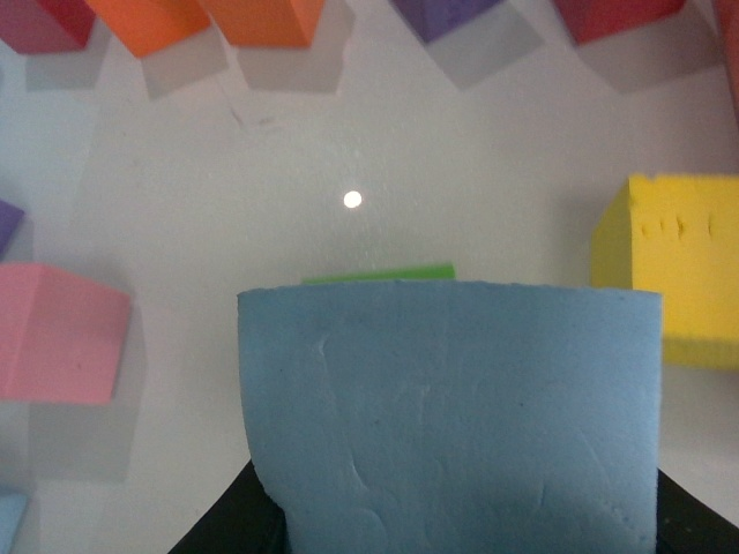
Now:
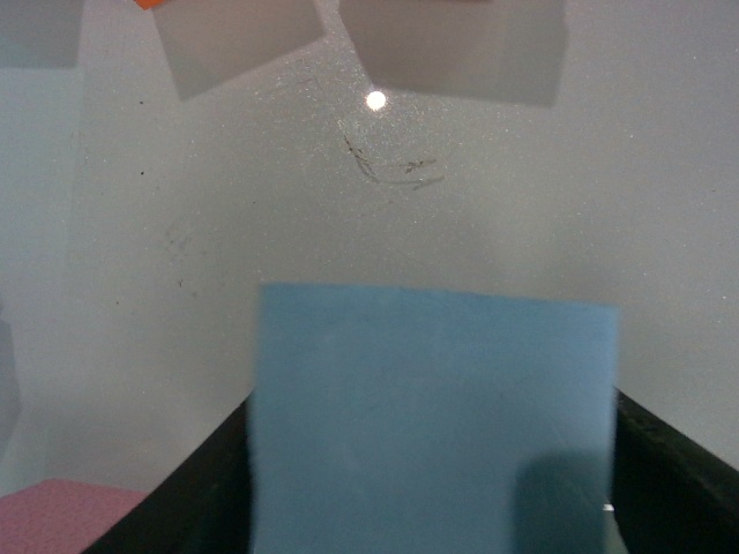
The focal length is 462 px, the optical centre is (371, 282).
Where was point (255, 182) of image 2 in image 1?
[184, 135]
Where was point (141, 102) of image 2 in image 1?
[129, 102]
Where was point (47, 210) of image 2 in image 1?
[68, 157]
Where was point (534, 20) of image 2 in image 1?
[321, 58]
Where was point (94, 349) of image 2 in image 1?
[84, 224]
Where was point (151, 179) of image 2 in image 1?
[129, 138]
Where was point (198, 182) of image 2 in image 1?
[154, 137]
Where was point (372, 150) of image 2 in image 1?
[243, 117]
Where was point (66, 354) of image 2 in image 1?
[67, 228]
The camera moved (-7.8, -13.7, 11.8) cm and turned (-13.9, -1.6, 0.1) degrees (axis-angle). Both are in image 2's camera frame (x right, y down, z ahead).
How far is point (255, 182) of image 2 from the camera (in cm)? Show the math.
Match in image 1: (184, 135)
Lens distortion: small
With the camera's turn undone = (184, 135) rotated by (13.9, 1.6, -0.1) degrees = (178, 1)
Disparity in y = 1 - 182 = -181 px
Pixels from centre = 1 - 282 = -281 px
Depth = (focal length · move down - pixels from centre · move ahead) / disparity = (462 · (-13.7) - (-281) · 11.8) / (-181) = (-6329.4 - (-3315.8)) / (-181) = -3013.6 / (-181) = 16.6 cm
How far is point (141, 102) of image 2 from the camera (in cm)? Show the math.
Match in image 1: (129, 102)
Lens distortion: small
With the camera's turn undone = (129, 102) rotated by (13.9, 1.6, -0.1) degrees = (113, -39)
Disparity in y = -39 - 102 = -141 px
Pixels from centre = -39 - 282 = -321 px
Depth = (focal length · move down - pixels from centre · move ahead) / disparity = (462 · (-13.7) - (-321) · 11.8) / (-141) = (-6329.4 - (-3787.8)) / (-141) = -2541.6 / (-141) = 18.0 cm
